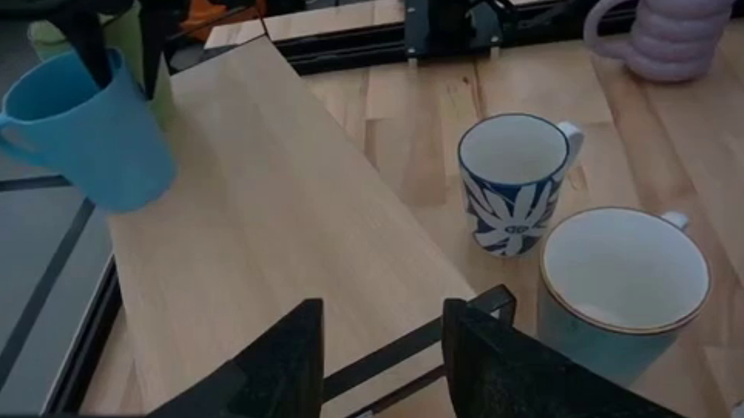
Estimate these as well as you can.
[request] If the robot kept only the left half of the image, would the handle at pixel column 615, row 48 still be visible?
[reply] No.
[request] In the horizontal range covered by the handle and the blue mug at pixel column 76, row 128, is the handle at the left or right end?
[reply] Right.
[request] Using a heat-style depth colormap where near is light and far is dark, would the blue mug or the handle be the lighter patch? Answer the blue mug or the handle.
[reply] The blue mug.
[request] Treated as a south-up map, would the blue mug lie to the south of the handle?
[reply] No.
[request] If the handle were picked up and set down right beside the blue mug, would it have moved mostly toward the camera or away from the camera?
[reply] Toward the camera.
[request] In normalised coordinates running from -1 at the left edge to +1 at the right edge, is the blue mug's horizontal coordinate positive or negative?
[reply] Negative.
